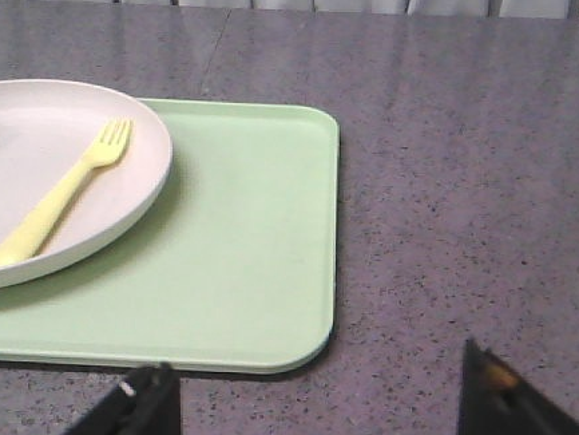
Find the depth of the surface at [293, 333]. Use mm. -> 345 millimetres
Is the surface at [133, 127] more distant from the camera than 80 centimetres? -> no
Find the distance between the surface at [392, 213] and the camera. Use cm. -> 43.3 centimetres
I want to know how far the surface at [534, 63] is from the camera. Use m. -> 0.614 metres
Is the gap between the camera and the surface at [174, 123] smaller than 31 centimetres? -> no
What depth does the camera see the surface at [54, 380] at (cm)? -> 32.6 centimetres
